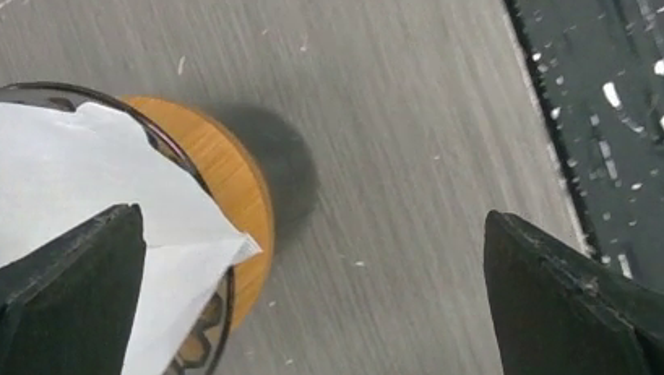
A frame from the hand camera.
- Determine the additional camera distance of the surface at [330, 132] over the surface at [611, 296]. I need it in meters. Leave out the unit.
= 0.290
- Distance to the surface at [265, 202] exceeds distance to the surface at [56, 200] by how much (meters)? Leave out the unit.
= 0.095
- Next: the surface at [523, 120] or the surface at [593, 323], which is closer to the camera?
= surface at [593, 323]
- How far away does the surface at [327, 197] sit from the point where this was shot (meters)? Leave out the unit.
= 0.391
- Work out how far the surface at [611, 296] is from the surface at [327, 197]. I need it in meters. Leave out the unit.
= 0.298
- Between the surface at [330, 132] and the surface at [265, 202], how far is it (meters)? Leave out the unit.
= 0.129
